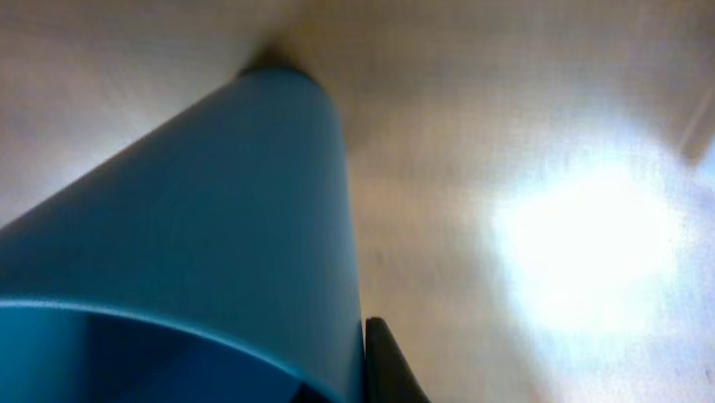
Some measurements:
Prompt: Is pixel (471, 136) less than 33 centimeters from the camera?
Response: Yes

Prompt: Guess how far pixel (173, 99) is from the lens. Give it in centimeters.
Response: 20.3 centimeters

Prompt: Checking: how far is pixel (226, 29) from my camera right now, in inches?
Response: 7.2 inches

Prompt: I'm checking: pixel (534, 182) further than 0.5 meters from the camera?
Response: No

